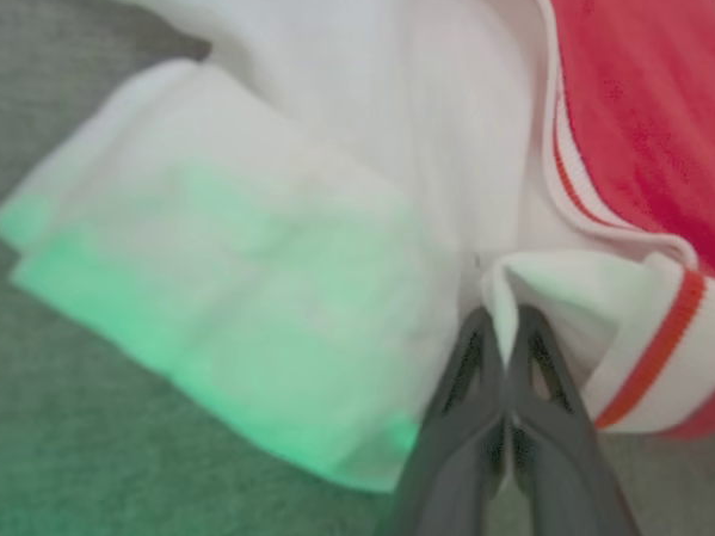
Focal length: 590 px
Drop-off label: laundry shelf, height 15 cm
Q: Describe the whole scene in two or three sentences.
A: A close, blurry view shows a crumpled piece of white fabric with red parts and red stripes on its trim, lying on a dark grey-green surface. Dark gripper fingers at the bottom of the view are pinching a fold of the fabric. A green tint covers the lower left part of the picture.
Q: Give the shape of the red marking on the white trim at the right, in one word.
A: Stripe
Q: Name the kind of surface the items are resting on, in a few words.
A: A dark grey-green, fabric-like surface
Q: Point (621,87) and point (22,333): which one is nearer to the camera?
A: Point (22,333).
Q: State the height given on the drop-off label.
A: The label gives a height of 15 cm.
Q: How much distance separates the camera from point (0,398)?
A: 9.3 cm.
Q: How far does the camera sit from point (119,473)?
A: 9.5 cm.
